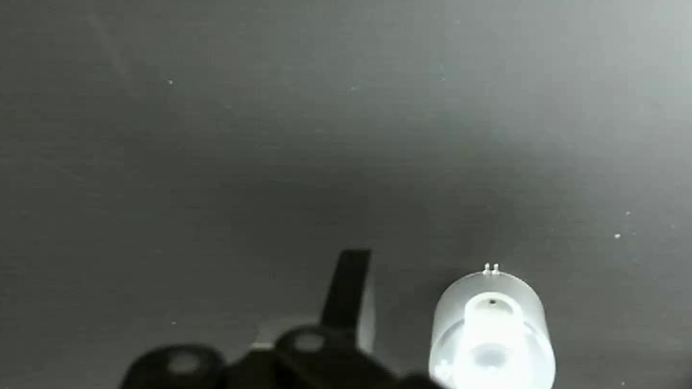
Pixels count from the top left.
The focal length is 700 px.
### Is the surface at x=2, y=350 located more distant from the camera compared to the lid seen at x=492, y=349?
Yes.

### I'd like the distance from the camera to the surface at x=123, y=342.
41 cm.

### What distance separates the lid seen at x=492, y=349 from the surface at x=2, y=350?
28 cm.

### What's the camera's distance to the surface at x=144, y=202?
38 cm.

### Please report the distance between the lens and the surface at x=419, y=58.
34 cm.

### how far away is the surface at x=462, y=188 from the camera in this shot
36 cm.

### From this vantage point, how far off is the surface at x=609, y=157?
34 cm.

